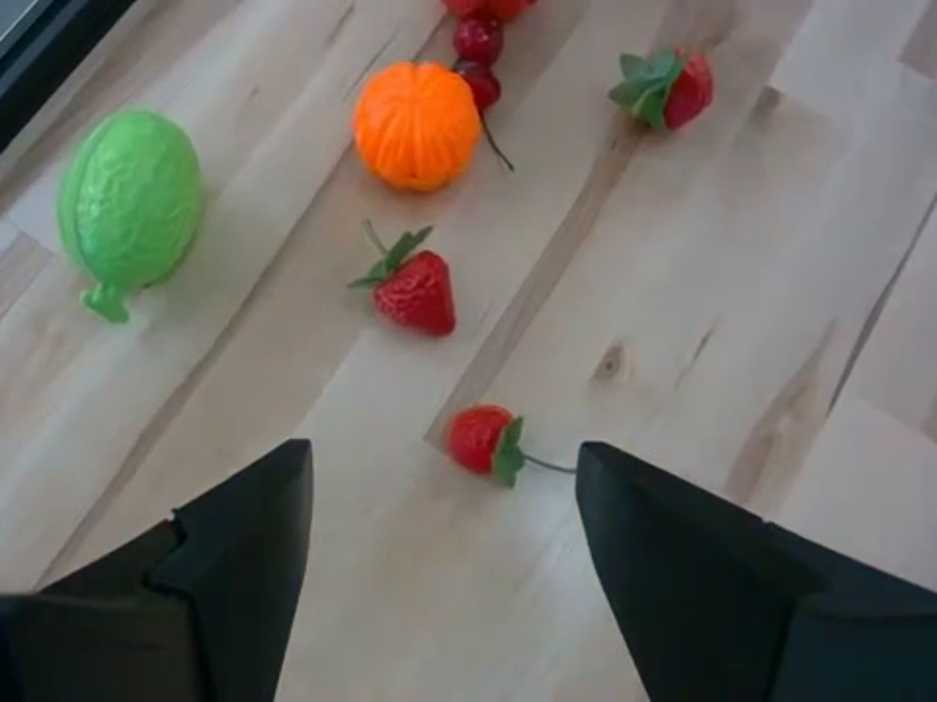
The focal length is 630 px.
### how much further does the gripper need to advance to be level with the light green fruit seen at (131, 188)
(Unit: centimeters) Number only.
14.3

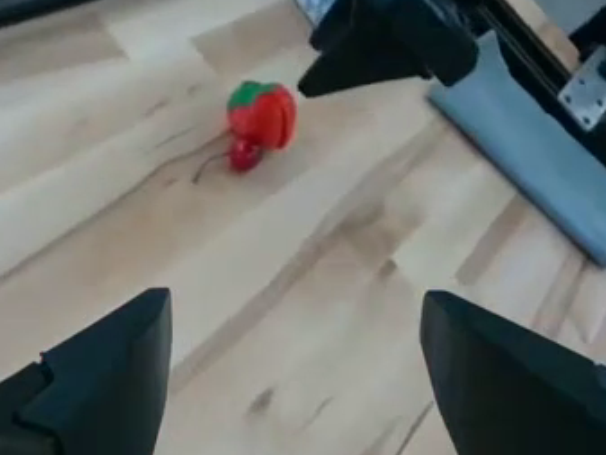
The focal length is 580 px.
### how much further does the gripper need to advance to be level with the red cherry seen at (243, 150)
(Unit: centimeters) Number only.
28.2

